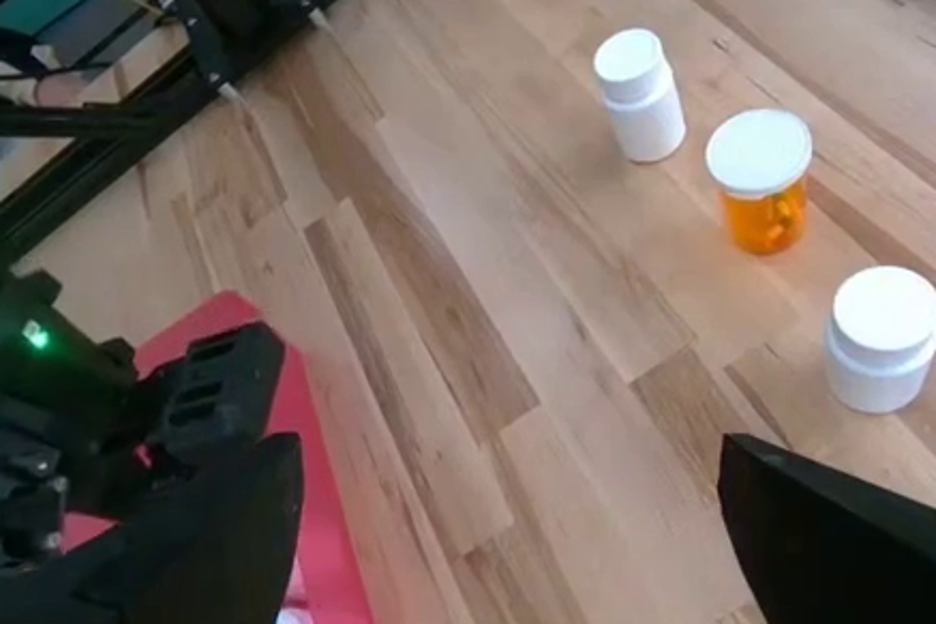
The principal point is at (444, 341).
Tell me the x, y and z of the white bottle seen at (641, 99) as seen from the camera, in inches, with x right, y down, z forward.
[3.9, -5.1, 14.6]
